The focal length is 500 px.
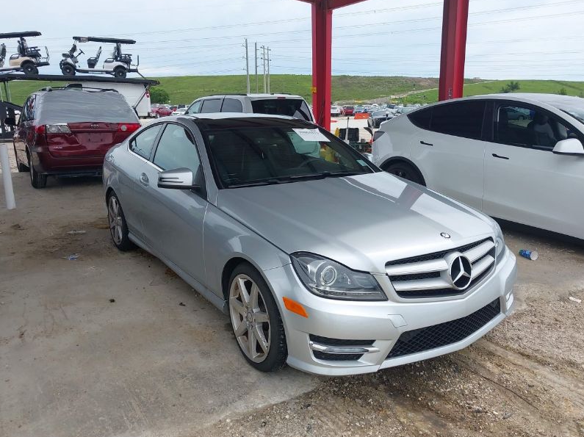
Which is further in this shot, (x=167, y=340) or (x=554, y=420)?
(x=167, y=340)

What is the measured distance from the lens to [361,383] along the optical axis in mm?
2920

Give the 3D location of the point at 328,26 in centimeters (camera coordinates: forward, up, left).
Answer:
(1286, 489, -94)

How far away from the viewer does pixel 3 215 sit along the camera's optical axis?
706 cm

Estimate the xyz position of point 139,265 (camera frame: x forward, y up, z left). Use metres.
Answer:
(4.92, -0.46, 1.49)

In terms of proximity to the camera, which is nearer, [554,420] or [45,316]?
[554,420]

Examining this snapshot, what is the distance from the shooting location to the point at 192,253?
3.54 m

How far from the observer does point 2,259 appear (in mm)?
5134

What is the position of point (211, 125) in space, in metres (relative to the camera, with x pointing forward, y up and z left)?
(4.00, 0.74, 0.63)

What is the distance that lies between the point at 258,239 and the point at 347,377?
99 centimetres

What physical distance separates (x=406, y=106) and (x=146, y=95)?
176ft

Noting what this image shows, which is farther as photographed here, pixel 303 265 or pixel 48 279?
pixel 48 279

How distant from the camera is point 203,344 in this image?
337 centimetres

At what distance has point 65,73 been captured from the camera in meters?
26.5

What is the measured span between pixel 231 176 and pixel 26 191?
6.80 metres

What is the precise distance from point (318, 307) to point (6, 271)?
3.65 meters

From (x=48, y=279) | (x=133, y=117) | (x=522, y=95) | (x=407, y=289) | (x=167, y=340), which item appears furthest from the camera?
(x=133, y=117)

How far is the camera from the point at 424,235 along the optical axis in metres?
2.77

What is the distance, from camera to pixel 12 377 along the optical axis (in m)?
2.99

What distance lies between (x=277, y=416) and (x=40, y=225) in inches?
200

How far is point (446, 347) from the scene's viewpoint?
2.70 m

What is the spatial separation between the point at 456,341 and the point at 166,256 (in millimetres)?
2350

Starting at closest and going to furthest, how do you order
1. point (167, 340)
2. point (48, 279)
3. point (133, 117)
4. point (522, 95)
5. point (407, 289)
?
1. point (407, 289)
2. point (167, 340)
3. point (48, 279)
4. point (522, 95)
5. point (133, 117)
